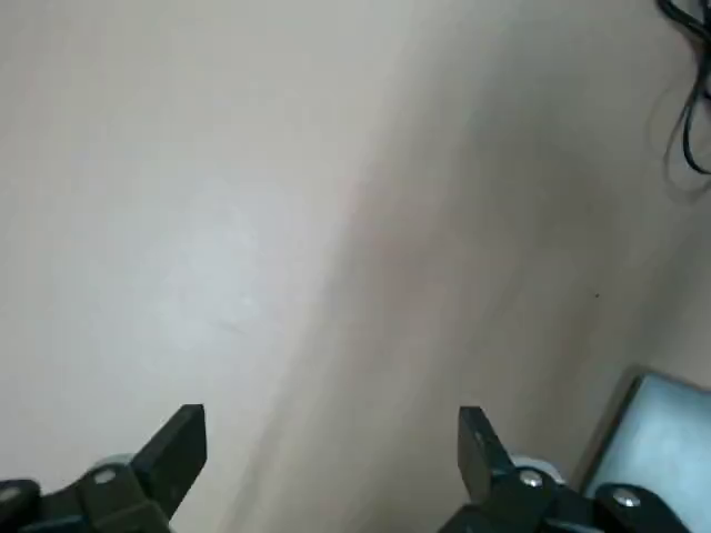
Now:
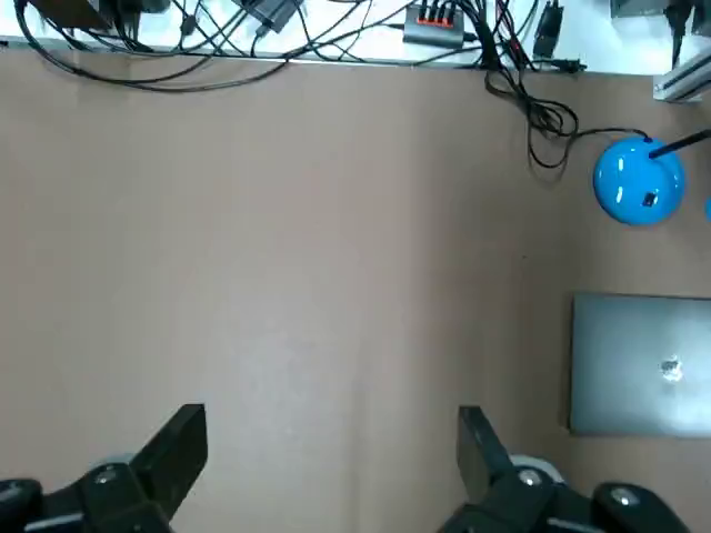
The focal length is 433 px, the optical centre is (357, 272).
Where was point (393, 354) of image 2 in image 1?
[358, 380]
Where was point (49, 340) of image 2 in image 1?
out of view
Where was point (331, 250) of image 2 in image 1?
[310, 194]
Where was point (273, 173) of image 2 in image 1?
[249, 30]
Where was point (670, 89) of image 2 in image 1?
out of view
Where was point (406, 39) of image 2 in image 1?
out of view
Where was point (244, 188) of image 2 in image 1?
[192, 39]
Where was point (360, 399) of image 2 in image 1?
[289, 426]
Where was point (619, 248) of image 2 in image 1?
out of view
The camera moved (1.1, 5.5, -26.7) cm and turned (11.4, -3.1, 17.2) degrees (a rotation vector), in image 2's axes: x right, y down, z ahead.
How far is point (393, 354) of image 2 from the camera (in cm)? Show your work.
Match in image 1: (358, 380)
Lens distortion: small
Corrected for the turn = (358, 380) rotated by (-11.4, 3.1, -17.2) degrees = (430, 468)
Disparity in y = 468 - 354 = 114 px
Pixels from centre = 468 - 272 = 196 px
Depth = (focal length * move down - pixels from centre * move ahead) / disparity = (433 * 5.5 - 196 * (-26.7)) / 114 = (2381.5 - (-5233.2)) / 114 = 7614.7 / 114 = 66.8 cm
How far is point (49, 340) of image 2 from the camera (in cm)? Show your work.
Match in image 1: out of view, so can't triangulate
Depth by eye ~ 67.2 cm
